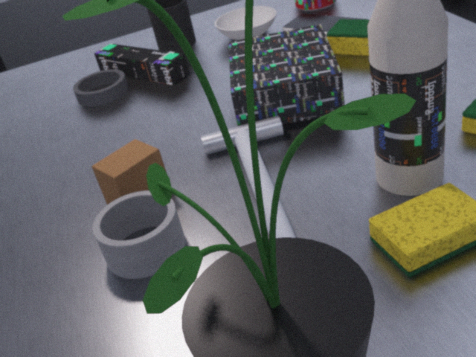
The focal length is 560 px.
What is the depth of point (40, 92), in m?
1.066
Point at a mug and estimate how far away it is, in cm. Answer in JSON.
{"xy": [181, 20], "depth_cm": 107.6}
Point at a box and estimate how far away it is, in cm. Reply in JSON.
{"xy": [287, 76], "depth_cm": 78.4}
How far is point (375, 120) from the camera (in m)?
0.259
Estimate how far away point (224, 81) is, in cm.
95.6
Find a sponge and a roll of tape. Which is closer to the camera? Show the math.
Sponge: at (426, 228), depth ≈ 54.1 cm
Roll of tape: at (132, 221), depth ≈ 66.0 cm
Comparison: 54.1 < 66.0
Closer: sponge
